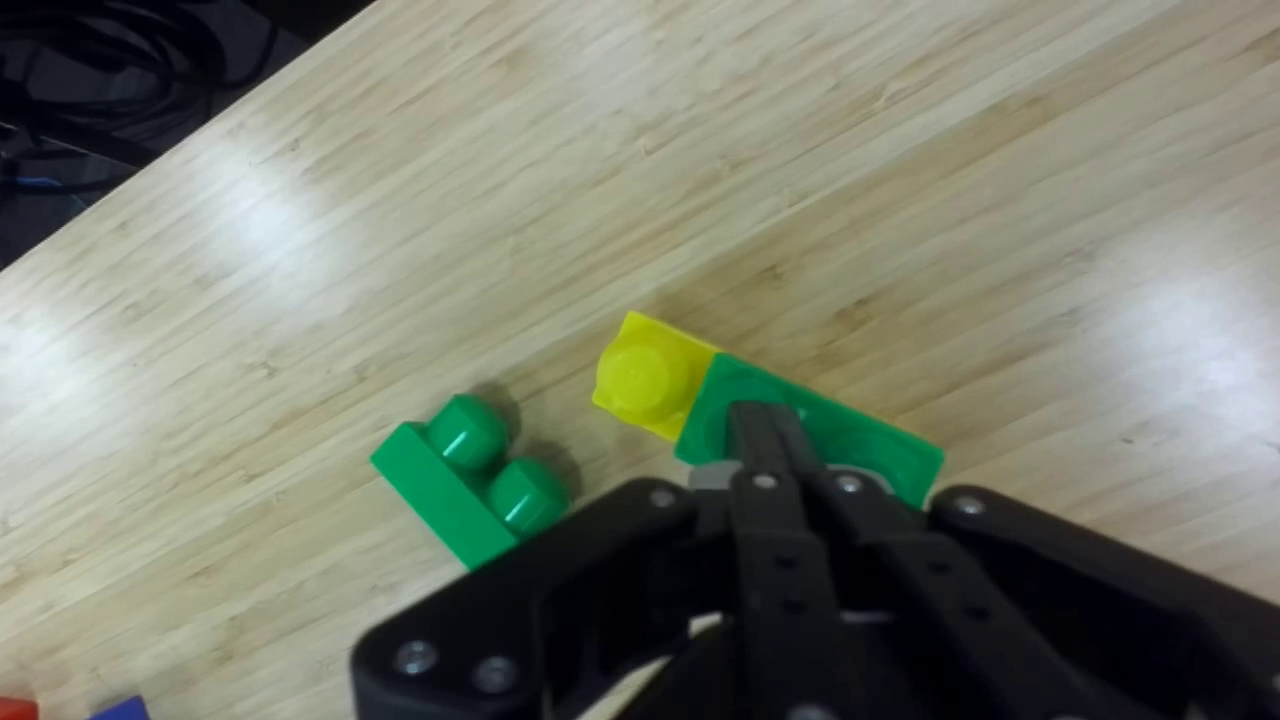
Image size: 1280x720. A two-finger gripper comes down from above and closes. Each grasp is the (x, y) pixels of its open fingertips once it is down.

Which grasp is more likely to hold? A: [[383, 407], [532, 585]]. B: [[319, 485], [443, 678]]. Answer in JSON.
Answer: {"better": "A", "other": "misses"}

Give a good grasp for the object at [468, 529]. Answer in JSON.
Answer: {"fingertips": [[431, 392], [533, 551]]}

